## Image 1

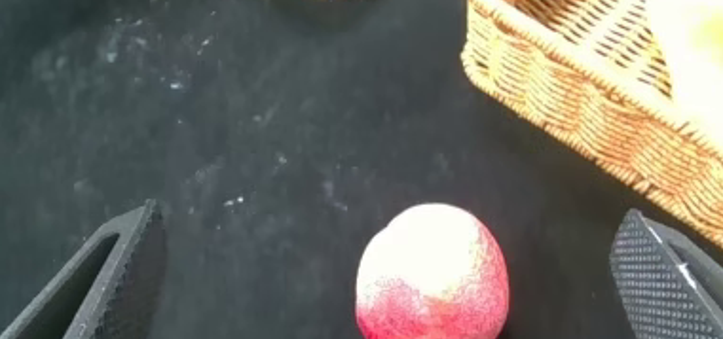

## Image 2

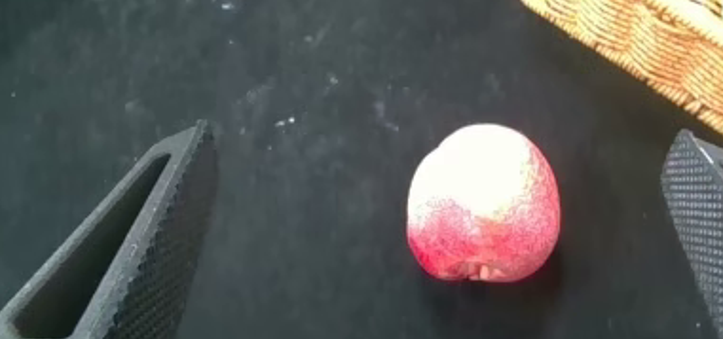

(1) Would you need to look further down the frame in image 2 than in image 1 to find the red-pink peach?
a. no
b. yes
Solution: a
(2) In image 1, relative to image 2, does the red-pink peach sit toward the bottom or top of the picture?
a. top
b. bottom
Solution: b
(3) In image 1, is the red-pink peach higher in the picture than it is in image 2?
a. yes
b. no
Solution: b
